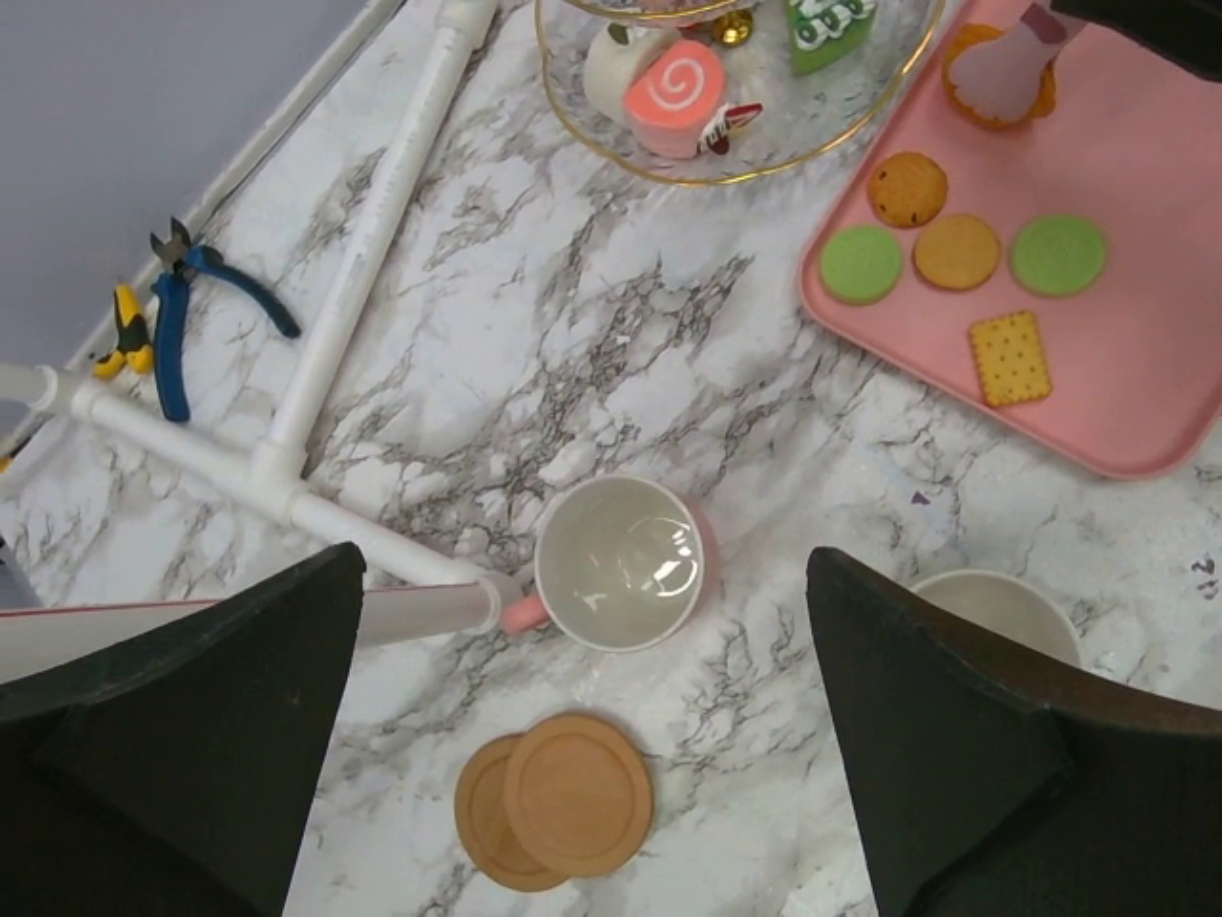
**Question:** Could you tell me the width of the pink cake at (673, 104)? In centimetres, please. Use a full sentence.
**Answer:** Edge to edge, the pink cake at (673, 104) spans 5.0 centimetres.

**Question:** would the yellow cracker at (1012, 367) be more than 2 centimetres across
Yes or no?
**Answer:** yes

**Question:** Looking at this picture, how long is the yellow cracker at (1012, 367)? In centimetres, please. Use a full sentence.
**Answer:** The longest side of the yellow cracker at (1012, 367) is approximately 4.7 centimetres.

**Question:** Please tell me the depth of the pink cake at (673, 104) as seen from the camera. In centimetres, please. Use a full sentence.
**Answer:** The range from the camera to the pink cake at (673, 104) is 42.8 centimetres.

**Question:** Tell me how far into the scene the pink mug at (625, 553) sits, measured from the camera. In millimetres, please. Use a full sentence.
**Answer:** From where the picture was taken, the pink mug at (625, 553) is about 437 millimetres away.

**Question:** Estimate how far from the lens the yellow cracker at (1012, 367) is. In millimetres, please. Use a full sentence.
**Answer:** Along the camera's viewing axis, the yellow cracker at (1012, 367) is 393 millimetres out.

